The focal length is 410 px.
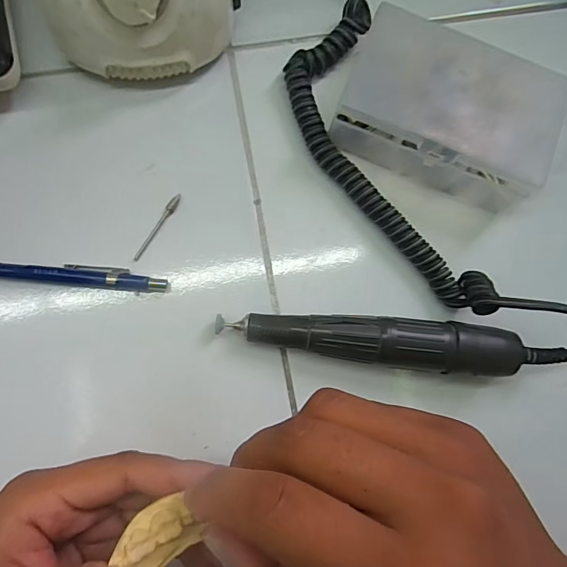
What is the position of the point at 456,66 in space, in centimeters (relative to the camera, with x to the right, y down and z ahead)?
(9.2, -11.6, 24.1)

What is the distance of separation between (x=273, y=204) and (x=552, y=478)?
0.227 m

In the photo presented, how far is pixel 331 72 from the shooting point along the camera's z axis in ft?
0.861

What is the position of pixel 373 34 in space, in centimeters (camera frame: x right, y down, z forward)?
(4.9, -13.6, 24.4)

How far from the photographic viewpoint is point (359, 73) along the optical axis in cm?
24.6

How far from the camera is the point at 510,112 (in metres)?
0.235

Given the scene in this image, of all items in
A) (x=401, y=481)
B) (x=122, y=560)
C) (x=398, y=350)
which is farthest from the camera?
(x=398, y=350)

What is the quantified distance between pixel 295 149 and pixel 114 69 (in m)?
0.111

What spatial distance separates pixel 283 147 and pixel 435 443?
0.189 m

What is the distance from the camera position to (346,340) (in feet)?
0.712

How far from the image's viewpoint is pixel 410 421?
14.3 centimetres

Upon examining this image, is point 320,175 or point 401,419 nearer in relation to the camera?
point 401,419

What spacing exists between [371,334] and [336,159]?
103 mm

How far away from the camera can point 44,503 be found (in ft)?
0.486

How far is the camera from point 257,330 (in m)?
0.219

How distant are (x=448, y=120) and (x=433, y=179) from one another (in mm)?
32

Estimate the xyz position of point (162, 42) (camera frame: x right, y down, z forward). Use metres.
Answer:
(-0.064, -0.126, 0.225)

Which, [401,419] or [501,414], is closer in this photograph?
[401,419]

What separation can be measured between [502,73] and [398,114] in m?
0.056

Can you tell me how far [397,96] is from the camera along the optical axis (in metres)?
0.244

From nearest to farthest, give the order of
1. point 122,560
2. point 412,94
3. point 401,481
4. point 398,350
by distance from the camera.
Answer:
point 401,481
point 122,560
point 398,350
point 412,94

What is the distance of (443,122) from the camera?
238mm

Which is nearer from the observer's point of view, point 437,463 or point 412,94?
point 437,463
